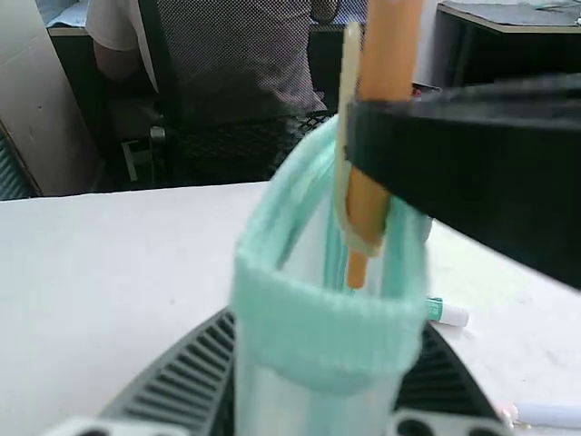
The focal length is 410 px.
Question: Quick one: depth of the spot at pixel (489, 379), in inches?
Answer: Approximately 11.6 in

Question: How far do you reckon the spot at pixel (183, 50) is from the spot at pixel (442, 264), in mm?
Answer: Approximately 488 mm

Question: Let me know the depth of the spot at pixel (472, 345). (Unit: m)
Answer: Approximately 0.317 m

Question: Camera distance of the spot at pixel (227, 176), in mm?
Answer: Approximately 764 mm

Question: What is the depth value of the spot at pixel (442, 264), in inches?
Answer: Approximately 15.5 in

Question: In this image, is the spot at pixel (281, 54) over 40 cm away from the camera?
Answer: Yes

